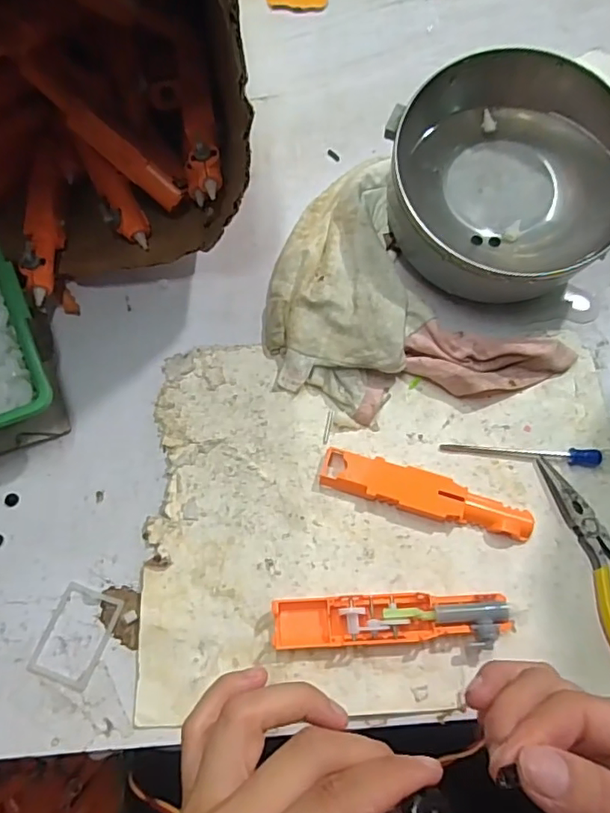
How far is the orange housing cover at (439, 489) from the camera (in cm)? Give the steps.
Opposite edges: (322, 462), (534, 527)
Actual size ≈ 12.5 cm
Size in pixels = sqrt((534 - 322)^2 + (527 - 462)^2) = 222 px
Focal length ≈ 560 px
Depth = focal length * actual size / size in pixels = 560 * 12.5 / 222 = 31.5 cm
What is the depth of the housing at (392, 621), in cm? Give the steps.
Opposite edges: (272, 624), (511, 618)
Actual size ≈ 12.3 cm
Size in pixels = sqrt((511 - 272)^2 + (624 - 618)^2) = 239 px
Depth = focal length * actual size / size in pixels = 560 * 12.3 / 239 = 28.8 cm
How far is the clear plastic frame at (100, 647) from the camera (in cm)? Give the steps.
Opposite edges: (98, 591), (55, 682)
Actual size ≈ 5.2 cm
Size in pixels = sqrt((98 - 55)^2 + (682 - 591)^2) = 101 px
Depth = focal length * actual size / size in pixels = 560 * 5.2 / 101 = 28.8 cm
